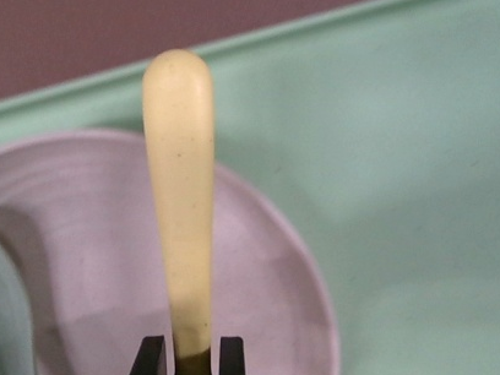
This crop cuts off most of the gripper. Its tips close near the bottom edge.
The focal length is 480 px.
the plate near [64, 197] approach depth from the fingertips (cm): 5
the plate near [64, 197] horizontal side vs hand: left
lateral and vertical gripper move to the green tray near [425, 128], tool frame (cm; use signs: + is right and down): (10, -8)
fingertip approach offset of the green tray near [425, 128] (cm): 5
